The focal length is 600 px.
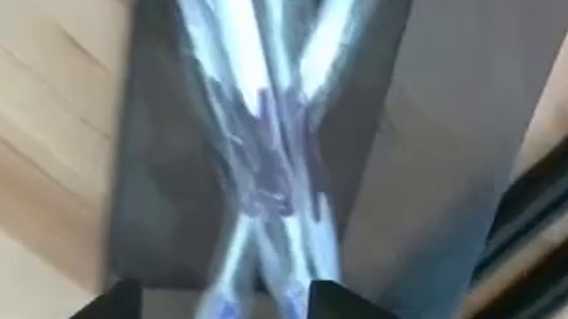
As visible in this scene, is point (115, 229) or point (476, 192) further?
point (476, 192)

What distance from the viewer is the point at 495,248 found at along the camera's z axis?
33.7 cm

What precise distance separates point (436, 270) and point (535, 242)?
0.061m

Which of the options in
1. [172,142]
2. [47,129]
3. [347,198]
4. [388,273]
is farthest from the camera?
[388,273]

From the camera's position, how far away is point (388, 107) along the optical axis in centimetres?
28.7

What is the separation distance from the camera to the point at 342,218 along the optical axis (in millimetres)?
292

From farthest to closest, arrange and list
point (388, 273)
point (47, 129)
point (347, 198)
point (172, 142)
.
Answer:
point (388, 273), point (347, 198), point (172, 142), point (47, 129)

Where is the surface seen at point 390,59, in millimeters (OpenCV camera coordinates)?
(45, -43, 279)

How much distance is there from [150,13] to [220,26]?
3.4 centimetres

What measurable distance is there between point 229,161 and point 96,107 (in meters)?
0.062

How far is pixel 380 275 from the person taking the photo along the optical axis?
1.027 ft

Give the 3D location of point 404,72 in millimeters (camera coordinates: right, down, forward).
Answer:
(52, -38, 284)

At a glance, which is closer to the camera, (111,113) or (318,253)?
(111,113)

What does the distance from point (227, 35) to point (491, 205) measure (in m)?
0.176

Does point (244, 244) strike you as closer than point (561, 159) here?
Yes

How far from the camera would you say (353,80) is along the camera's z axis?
0.900 feet

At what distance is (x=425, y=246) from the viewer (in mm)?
320

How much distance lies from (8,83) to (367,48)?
0.153 metres

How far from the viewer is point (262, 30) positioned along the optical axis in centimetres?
23.0

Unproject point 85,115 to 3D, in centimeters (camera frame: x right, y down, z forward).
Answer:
(-8.5, -1.9, 24.8)

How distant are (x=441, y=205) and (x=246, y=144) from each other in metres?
0.116

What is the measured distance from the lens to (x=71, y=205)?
0.260 m

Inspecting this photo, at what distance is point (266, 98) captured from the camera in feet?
0.796
